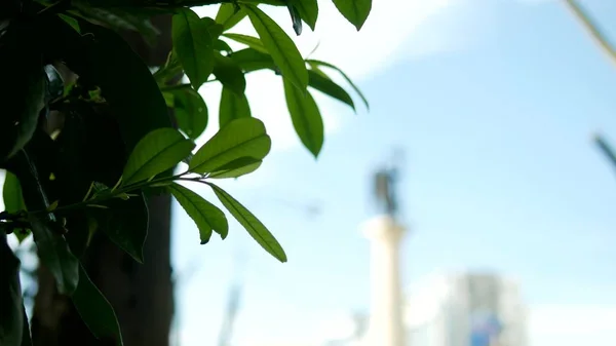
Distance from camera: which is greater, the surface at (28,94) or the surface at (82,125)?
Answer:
surface at (82,125)
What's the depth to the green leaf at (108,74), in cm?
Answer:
71.8
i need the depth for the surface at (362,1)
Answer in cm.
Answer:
72.5
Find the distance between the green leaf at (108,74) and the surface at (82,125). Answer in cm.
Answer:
7.4
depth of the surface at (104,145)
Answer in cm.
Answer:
77.3
